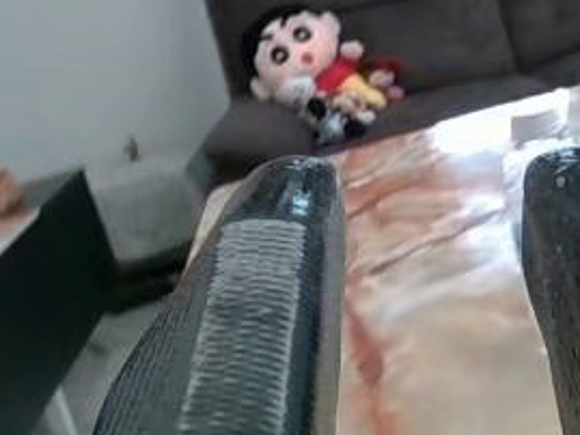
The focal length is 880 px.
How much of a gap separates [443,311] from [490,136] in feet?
1.23

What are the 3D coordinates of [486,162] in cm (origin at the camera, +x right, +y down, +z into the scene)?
(18.6, -5.3, 82.3)

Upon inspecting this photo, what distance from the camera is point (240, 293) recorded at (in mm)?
67

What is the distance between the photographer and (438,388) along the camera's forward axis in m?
0.49

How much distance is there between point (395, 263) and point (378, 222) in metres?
0.10

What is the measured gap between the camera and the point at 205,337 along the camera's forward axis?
0.06 metres

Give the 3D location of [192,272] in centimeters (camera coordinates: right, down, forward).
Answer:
(-0.8, 0.4, 7.2)

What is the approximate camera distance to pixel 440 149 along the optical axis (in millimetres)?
912

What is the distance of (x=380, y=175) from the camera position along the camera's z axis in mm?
885

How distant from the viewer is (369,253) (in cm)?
69.9

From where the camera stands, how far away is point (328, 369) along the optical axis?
71 millimetres

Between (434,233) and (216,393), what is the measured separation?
0.65m

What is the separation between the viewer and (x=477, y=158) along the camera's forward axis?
0.84 meters

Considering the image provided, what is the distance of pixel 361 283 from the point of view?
65.2cm

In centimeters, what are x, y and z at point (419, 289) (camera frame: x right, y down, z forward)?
(9.0, 4.9, 61.1)
